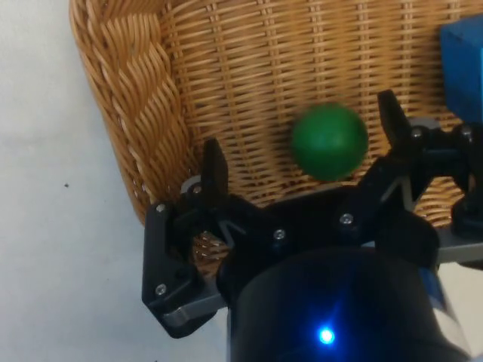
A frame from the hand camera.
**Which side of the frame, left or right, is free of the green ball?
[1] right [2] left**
[2]

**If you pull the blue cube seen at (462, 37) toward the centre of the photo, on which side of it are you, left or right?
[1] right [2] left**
[2]

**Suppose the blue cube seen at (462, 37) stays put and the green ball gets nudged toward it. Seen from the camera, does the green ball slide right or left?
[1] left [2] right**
[2]

